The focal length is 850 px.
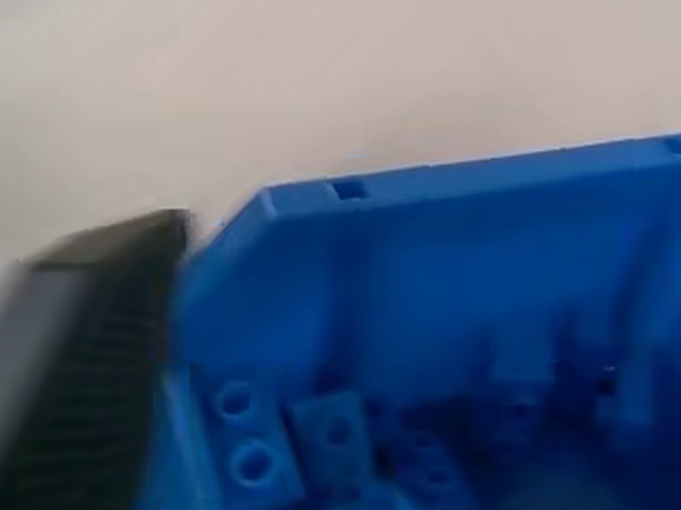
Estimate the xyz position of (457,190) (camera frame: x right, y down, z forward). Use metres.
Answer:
(0.027, -0.015, 0.192)

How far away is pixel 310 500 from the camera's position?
0.654 feet

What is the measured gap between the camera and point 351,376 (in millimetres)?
221

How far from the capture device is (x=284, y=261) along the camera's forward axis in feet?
0.612

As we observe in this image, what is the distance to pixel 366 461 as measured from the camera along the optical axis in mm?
208

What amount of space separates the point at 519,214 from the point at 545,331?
45 mm

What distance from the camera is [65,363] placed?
7.0 cm

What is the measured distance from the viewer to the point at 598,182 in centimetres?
20.4

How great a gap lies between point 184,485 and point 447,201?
0.081 meters

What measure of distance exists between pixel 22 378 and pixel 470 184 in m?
0.141

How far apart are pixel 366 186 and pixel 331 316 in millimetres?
35

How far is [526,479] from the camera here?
0.227 m

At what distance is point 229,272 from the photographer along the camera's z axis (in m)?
0.181

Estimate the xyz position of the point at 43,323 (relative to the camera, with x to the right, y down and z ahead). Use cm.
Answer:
(-2.4, 0.5, 7.2)

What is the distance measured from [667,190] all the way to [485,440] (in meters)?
0.084

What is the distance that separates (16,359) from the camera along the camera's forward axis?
0.068 m

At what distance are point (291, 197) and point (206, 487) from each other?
0.060 meters

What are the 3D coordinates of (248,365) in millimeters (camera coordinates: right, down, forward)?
(-21, 26, 205)
